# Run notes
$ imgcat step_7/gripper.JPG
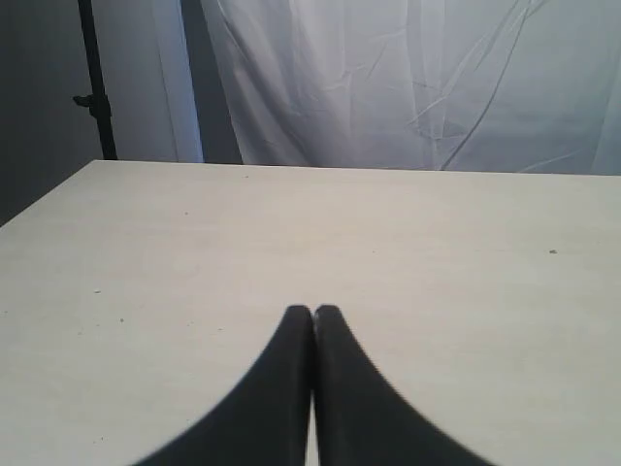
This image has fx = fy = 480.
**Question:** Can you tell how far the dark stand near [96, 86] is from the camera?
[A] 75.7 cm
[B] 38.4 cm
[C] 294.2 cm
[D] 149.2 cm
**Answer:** [A]

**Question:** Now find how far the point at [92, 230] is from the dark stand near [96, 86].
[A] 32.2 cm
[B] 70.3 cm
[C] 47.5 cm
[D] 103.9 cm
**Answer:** [A]

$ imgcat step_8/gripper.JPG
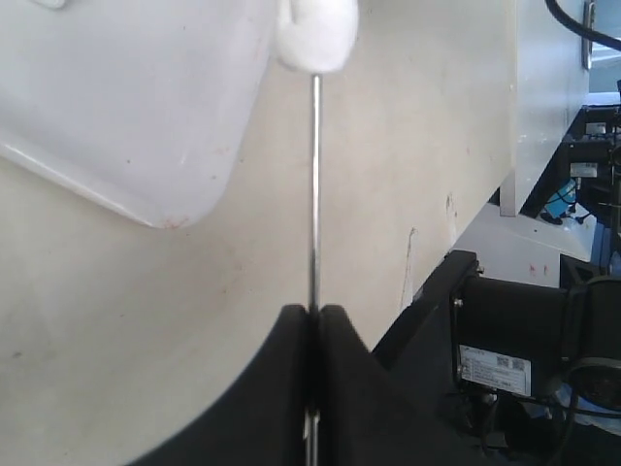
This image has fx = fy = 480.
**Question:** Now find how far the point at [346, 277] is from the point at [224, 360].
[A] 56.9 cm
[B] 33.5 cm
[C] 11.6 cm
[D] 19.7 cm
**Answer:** [C]

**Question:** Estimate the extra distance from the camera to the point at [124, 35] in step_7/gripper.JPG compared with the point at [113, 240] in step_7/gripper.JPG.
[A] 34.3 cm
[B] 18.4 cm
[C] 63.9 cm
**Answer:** [A]

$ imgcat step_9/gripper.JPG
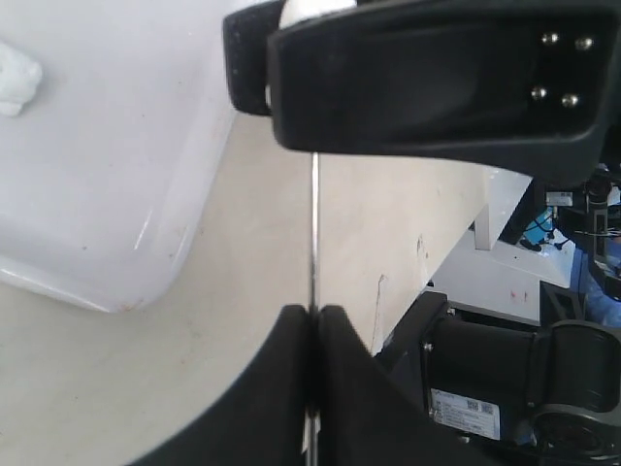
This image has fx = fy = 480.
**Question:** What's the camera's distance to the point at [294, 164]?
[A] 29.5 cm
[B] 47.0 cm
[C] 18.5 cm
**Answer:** [A]

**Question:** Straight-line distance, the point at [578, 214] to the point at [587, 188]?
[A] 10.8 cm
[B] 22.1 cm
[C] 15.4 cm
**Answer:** [A]

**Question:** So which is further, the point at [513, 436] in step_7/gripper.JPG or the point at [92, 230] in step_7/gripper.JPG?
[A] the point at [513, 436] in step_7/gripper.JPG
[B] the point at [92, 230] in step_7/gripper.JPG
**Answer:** [B]

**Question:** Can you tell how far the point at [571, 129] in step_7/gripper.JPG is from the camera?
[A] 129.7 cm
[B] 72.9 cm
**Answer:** [B]

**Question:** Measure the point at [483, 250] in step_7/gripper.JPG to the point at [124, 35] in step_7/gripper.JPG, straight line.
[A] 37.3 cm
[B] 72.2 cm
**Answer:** [B]

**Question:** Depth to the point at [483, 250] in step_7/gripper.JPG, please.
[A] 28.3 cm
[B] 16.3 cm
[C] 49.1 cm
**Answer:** [C]

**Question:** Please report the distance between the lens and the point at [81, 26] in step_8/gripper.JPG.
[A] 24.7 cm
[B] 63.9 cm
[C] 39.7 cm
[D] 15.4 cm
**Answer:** [D]

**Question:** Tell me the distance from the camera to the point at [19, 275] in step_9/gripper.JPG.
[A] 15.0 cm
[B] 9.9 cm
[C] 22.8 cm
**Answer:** [A]

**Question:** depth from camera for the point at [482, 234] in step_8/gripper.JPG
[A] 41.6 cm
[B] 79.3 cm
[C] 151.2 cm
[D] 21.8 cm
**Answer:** [C]

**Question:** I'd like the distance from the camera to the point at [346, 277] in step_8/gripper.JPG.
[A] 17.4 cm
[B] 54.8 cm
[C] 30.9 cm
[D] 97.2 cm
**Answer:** [C]

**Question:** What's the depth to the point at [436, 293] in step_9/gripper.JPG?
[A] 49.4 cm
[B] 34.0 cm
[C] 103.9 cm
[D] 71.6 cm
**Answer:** [A]

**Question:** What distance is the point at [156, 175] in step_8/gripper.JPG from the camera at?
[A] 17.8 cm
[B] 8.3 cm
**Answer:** [A]

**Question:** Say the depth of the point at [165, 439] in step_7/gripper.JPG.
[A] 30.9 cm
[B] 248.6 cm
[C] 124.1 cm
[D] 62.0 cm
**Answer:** [A]

